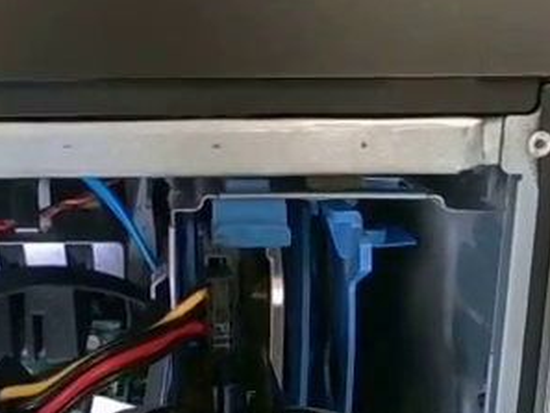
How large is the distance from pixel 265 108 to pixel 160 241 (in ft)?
0.273

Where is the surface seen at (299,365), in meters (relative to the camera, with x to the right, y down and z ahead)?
(0.006, 0.045, 0.214)

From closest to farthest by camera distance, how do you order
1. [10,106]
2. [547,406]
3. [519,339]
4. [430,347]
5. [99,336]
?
[10,106] < [519,339] < [430,347] < [99,336] < [547,406]

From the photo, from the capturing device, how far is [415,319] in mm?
218

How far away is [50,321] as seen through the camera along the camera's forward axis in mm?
225

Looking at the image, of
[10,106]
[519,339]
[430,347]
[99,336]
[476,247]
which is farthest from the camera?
[99,336]

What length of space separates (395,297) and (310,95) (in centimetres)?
9.9

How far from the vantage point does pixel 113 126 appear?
0.136 meters

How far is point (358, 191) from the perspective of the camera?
0.165 meters

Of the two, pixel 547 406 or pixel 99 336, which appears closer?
pixel 99 336

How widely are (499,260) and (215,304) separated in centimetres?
6.1

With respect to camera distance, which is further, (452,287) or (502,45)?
(452,287)

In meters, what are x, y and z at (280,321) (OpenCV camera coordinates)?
(0.001, 0.027, 0.177)

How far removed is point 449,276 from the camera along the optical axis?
20.2 centimetres

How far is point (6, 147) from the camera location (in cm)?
13.4

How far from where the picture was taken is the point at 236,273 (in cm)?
16.9

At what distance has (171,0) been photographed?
13.1cm

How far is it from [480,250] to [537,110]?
4.5cm

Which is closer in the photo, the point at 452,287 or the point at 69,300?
the point at 452,287

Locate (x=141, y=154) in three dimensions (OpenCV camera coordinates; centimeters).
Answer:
(-2.6, -1.0, 13.8)

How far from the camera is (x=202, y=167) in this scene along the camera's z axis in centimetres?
14.0

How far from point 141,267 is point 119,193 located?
0.026m

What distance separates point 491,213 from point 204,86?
0.232 ft
